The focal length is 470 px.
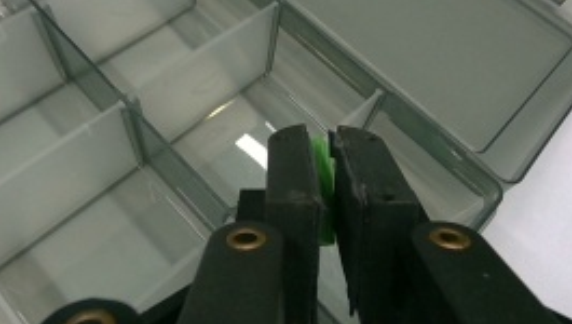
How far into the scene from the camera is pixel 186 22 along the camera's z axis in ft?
0.670

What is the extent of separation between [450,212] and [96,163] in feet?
0.417

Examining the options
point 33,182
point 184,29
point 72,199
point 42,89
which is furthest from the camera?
point 184,29

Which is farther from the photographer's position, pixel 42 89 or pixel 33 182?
pixel 42 89

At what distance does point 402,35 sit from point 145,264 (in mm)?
147

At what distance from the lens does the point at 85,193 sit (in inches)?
6.23

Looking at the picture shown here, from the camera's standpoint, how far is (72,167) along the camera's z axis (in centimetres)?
14.1

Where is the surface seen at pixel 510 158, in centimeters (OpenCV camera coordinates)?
(9.2, -0.1, 19.2)

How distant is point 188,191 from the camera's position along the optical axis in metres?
0.149

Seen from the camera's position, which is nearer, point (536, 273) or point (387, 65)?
point (536, 273)

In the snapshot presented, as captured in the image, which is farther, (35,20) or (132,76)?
(132,76)

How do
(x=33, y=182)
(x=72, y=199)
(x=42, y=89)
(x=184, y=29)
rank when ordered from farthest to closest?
(x=184, y=29) → (x=42, y=89) → (x=72, y=199) → (x=33, y=182)

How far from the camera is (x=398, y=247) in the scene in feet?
0.244

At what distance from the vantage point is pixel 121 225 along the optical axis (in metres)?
0.162

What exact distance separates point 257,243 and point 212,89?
0.369ft

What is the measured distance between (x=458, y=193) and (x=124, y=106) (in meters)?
0.124

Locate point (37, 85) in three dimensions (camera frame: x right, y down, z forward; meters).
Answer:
(-0.093, -0.029, 0.173)

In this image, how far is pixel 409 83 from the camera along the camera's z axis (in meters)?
0.202

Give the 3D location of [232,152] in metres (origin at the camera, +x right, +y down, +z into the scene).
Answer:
(-0.021, -0.004, 0.180)

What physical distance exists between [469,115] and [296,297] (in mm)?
148

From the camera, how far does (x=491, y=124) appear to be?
0.648ft

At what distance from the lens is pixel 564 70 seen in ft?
0.701

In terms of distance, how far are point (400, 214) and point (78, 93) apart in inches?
5.96
